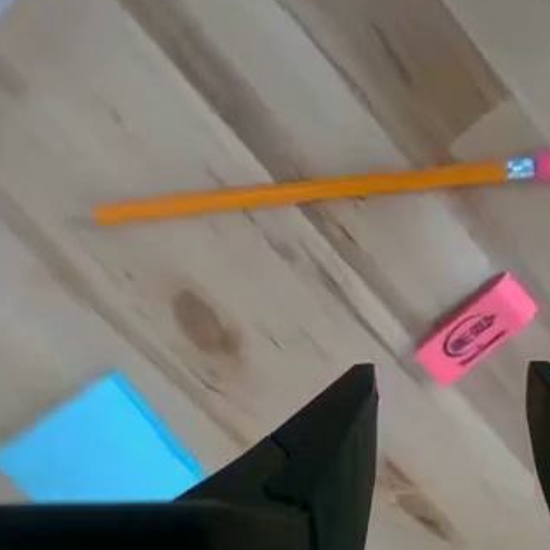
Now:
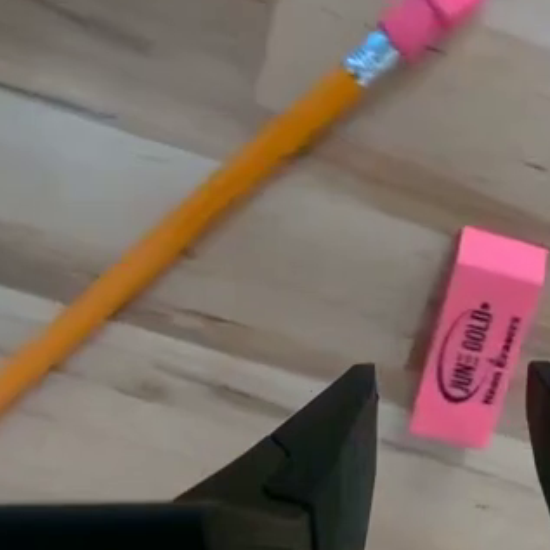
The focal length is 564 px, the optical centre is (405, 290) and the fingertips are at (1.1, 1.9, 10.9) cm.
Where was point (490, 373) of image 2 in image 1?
[474, 349]
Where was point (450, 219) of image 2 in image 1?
[503, 264]
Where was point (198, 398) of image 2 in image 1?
[309, 271]
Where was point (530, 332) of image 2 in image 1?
[504, 342]
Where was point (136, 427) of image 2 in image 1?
[264, 267]
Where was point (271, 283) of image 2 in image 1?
[391, 238]
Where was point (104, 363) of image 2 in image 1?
[272, 223]
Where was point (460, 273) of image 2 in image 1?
[491, 294]
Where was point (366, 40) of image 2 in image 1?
[523, 160]
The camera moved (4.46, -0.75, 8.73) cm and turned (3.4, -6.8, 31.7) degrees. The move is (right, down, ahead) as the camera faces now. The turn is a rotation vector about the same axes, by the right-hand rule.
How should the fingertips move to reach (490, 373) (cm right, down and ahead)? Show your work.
Same point in image 1: (474, 349)
Lens distortion: small
Corrected for the turn = (474, 349) rotated by (-3.4, 6.8, -31.7) degrees = (571, 318)
Shift in x = 571 - 490 = 81 px
Pixels from centre = 571 - 405 = 166 px
Depth = (focal length * move right - pixels from centre * move ahead) / shift = (564 * 4.46 - 166 * 8.73) / 81 = (2515.44 - 1449.18) / 81 = 1066.26 / 81 = 13.2 cm
Right of the camera = (x - centre x) * depth / focal length = (490 - 405) * 13.2 / 564 = 2.0 cm
Down from the camera = (y - centre y) * depth / focal length = (373 - 290) * 13.2 / 564 = 1.9 cm
From the fingertips = (right, down, depth) - fingertips = (2.0, 1.9, 13.2) - (1.1, 1.9, 10.9) = (0.9, 0.0, 2.3) cm
Between the fingers? no
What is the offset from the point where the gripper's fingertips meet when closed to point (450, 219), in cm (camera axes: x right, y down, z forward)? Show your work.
Same point in image 1: (503, 264)
Lens distortion: small
Corrected for the turn = (503, 264) rotated by (-3.4, 6.8, -31.7) degrees = (550, 229)
Shift in x = 550 - 450 = 100 px
Pixels from centre = 550 - 405 = 145 px
Depth = (focal length * move right - pixels from centre * move ahead) / shift = (564 * 4.46 - 145 * 8.73) / 100 = (2515.44 - 1265.85) / 100 = 1249.59 / 100 = 12.5 cm
Right of the camera = (x - centre x) * depth / focal length = (450 - 405) * 12.5 / 564 = 1.0 cm
Down from the camera = (y - centre y) * depth / focal length = (219 - 290) * 12.5 / 564 = -1.6 cm
From the fingertips = (right, down, depth) - fingertips = (1.0, -1.6, 12.5) - (1.1, 1.9, 10.9) = (-0.1, -3.5, 1.6) cm
Between the fingers? no
